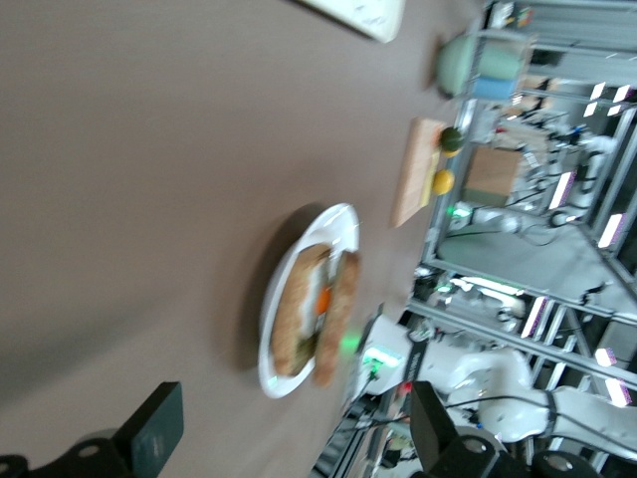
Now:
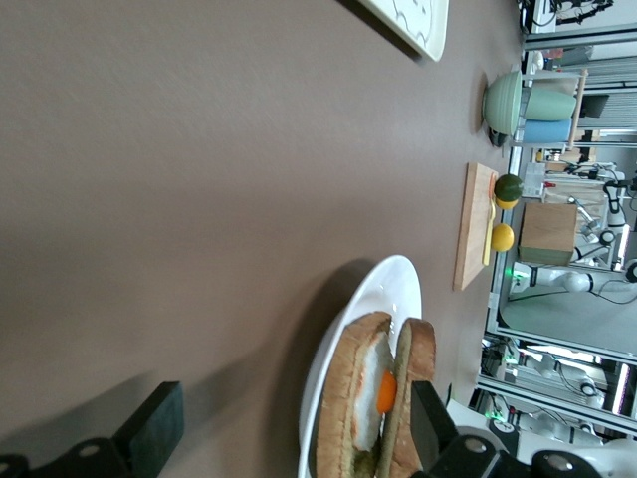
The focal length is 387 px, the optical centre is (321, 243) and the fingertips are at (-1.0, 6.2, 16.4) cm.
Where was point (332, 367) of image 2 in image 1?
[288, 280]
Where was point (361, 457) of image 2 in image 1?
[304, 342]
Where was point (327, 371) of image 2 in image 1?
[283, 283]
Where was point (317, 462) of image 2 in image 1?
[272, 344]
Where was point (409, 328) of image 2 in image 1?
[344, 256]
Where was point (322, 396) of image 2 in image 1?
[280, 299]
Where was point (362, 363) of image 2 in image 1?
[308, 279]
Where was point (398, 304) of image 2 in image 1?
[339, 238]
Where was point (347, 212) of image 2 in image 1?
[306, 169]
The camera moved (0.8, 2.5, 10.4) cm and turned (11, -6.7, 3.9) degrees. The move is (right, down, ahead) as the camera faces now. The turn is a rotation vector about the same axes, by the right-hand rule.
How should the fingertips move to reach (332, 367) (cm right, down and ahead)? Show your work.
Match in image 1: (288, 280)
Lens distortion: small
Corrected for the turn = (288, 280) rotated by (-11, 6.7, -3.9) degrees = (338, 358)
Shift in y = 358 - 367 = -9 px, too small to triangulate
Depth by eye: about 24.7 cm
Right of the camera = (x - centre x) * depth / focal length = (332 - 321) * 24.7 / 387 = 0.7 cm
Down from the camera = (y - centre y) * depth / focal length = (367 - 243) * 24.7 / 387 = 7.9 cm
From the fingertips = (right, down, depth) - fingertips = (0.7, 7.9, 24.7) - (-1.0, 6.2, 16.4) = (1.7, 1.7, 8.3) cm
If I closed now, would that point be between the fingertips? no
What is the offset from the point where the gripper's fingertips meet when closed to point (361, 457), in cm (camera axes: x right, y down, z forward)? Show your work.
Match in image 1: (304, 342)
Lens distortion: small
Corrected for the turn = (304, 342) rotated by (-11, 6.7, -3.9) degrees = (360, 426)
Shift in y = 426 - 457 = -31 px
Pixels from centre = 426 - 243 = 183 px
Depth = (focal length * move down - pixels from centre * move ahead) / shift = (387 * 2.5 - 183 * 10.4) / (-31) = (967.5 - 1903.2) / (-31) = -935.7 / (-31) = 30.2 cm
Right of the camera: about 3.1 cm
Down from the camera: about 16.9 cm
From the fingertips = (right, down, depth) - fingertips = (3.1, 16.9, 30.2) - (-1.0, 6.2, 16.4) = (4.1, 10.7, 13.8) cm
If I closed now, would that point be between the fingertips? no
